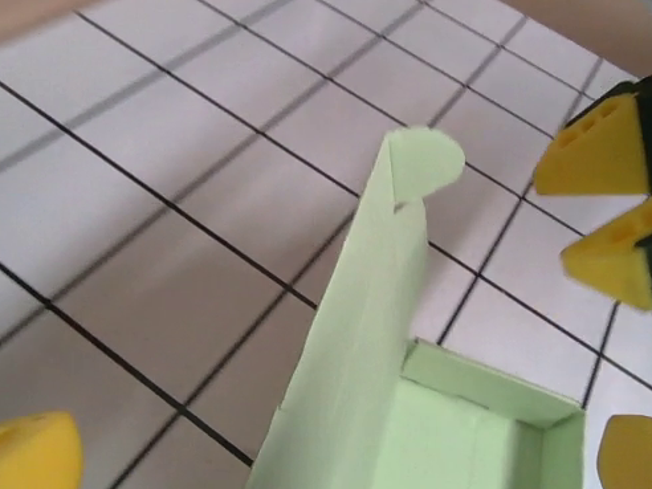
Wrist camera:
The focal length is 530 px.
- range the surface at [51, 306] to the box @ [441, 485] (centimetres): 24.4
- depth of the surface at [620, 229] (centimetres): 20.9
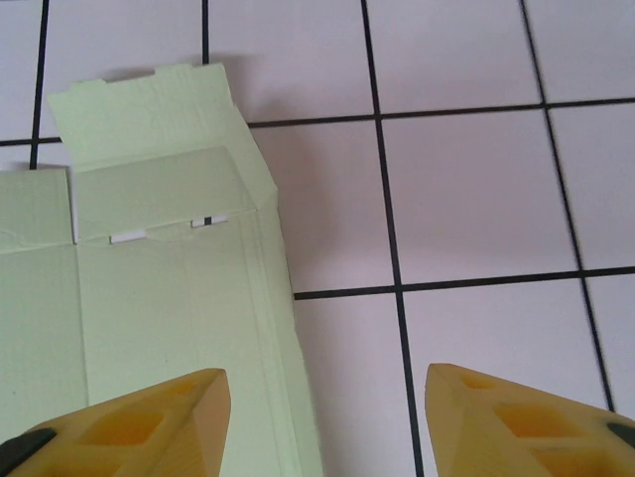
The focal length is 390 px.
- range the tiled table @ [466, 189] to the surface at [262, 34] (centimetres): 15.5
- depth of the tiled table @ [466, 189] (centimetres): 22.0
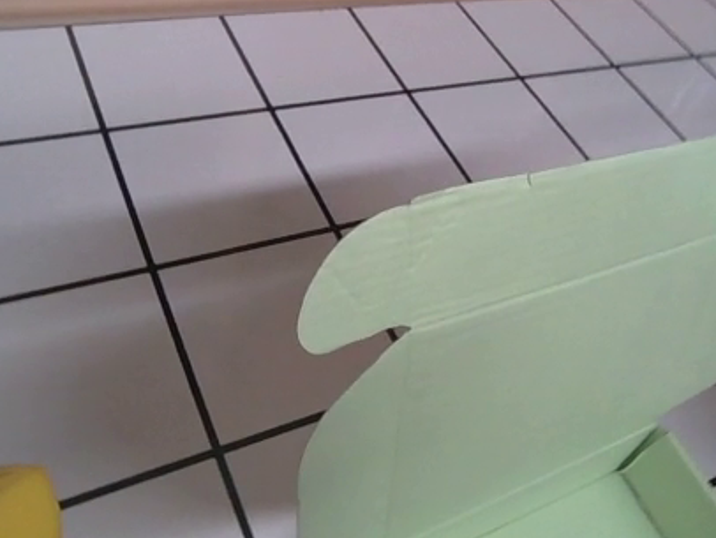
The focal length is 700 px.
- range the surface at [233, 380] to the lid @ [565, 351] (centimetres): 15.5
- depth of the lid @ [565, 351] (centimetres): 23.3
